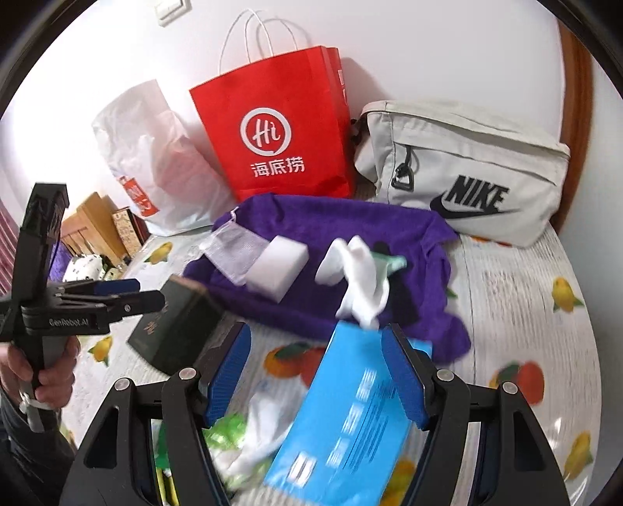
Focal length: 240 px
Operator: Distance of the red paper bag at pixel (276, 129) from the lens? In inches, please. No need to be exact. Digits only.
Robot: 13
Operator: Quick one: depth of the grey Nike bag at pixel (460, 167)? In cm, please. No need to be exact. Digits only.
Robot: 25
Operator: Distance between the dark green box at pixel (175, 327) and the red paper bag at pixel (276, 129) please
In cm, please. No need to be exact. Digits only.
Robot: 31
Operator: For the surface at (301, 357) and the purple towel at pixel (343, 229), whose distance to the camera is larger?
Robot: purple towel at pixel (343, 229)
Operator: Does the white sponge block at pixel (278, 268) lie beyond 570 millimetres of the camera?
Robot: no
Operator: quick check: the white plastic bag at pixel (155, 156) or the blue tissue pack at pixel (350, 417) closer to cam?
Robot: blue tissue pack
